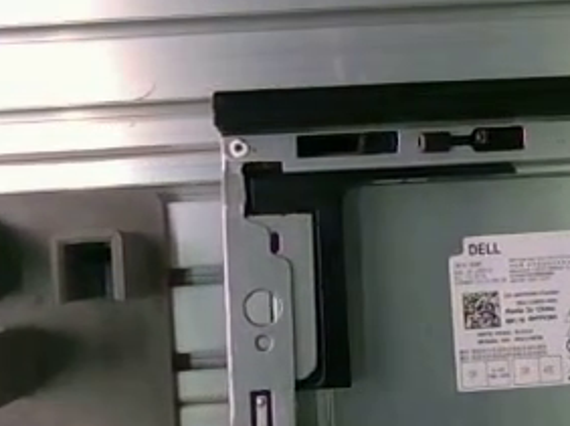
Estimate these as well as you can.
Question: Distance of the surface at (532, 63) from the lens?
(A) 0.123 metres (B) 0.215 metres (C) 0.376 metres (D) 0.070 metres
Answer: C

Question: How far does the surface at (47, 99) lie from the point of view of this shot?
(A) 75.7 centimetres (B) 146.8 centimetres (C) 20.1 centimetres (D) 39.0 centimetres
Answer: D

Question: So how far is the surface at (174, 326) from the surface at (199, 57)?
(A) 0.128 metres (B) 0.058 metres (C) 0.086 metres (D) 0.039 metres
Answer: A

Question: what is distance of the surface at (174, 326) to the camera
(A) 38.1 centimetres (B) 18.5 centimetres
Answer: A

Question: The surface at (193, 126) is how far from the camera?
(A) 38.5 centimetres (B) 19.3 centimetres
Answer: A

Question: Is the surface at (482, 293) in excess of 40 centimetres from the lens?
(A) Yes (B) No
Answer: B

